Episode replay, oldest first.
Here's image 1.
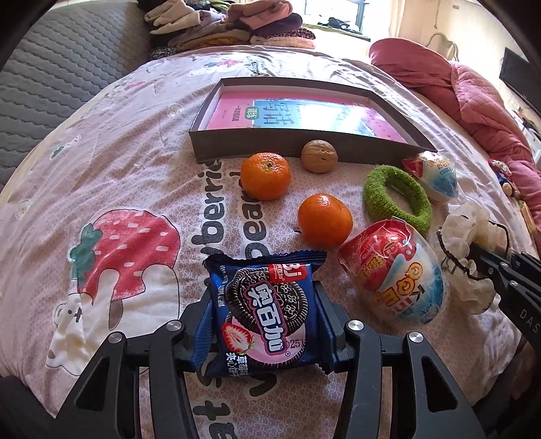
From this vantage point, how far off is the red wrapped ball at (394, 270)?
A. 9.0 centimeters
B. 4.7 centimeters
A
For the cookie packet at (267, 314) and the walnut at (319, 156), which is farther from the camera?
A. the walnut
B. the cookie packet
A
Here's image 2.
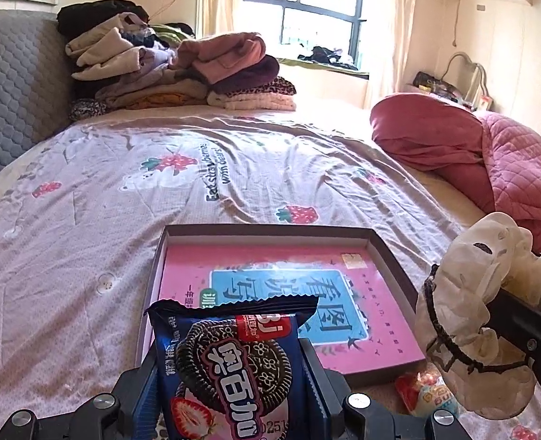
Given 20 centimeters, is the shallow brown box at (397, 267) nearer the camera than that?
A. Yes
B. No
B
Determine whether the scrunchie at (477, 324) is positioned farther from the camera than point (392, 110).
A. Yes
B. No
B
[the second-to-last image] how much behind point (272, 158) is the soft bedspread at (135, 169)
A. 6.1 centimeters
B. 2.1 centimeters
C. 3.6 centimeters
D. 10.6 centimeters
C
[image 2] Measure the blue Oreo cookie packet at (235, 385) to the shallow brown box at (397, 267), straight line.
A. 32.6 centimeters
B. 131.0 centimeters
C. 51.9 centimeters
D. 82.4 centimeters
A
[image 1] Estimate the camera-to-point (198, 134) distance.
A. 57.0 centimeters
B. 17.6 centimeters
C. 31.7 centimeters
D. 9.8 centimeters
B
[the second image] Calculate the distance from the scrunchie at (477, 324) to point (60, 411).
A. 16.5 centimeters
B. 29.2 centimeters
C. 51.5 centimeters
B
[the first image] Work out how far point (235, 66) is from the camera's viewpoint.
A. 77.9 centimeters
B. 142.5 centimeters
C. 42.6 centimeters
C
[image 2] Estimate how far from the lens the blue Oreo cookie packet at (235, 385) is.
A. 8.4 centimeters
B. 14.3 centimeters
A
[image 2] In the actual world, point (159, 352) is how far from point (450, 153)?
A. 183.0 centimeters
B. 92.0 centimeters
B
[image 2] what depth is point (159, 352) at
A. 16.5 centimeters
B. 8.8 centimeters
B
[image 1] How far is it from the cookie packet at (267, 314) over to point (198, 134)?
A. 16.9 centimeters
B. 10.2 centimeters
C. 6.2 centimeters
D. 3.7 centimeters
A
